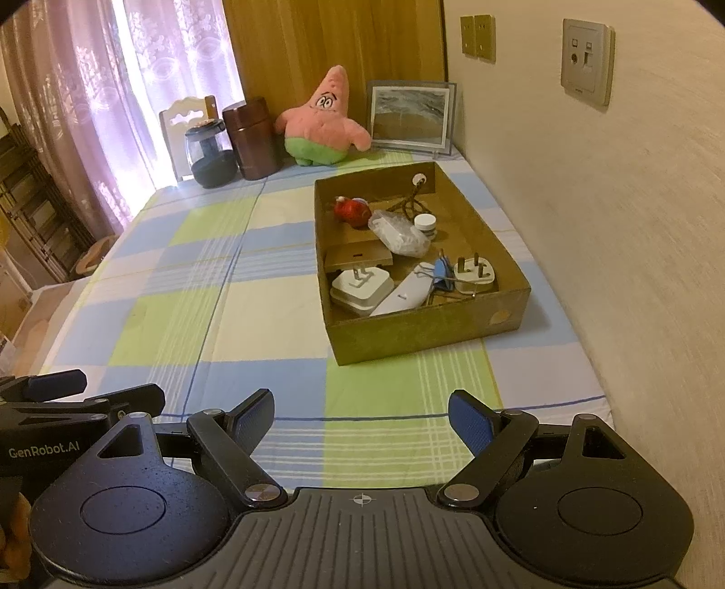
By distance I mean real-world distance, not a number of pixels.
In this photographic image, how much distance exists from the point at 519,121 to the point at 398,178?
0.234 m

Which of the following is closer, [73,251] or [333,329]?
[333,329]

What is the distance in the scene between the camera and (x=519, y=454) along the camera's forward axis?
0.069 metres

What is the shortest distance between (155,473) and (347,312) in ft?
1.143

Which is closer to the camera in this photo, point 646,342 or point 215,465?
point 215,465

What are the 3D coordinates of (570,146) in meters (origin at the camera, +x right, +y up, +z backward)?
(0.234, 0.186, -0.293)

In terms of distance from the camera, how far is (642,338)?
0.224 metres

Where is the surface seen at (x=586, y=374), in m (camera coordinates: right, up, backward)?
(0.244, -0.067, -0.305)

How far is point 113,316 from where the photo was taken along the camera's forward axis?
0.477 m

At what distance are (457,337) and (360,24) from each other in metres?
0.732

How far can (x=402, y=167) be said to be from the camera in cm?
54.5

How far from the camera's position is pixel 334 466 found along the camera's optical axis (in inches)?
11.25

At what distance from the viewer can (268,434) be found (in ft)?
1.034

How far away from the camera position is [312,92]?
69.5 centimetres

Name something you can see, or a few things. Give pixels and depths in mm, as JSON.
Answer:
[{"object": "white plug", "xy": [473, 274], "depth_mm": 399}, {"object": "blue binder clip", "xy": [441, 271], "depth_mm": 410}, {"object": "cardboard box", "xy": [426, 337], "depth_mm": 343}, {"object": "small white jar", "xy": [426, 224], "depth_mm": 464}, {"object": "red toy", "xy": [353, 210], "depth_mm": 505}, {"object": "checked tablecloth", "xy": [190, 290], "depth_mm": 494}]

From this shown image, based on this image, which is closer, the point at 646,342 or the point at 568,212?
the point at 646,342

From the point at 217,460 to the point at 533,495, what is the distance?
0.066 meters

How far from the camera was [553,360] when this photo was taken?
0.325m
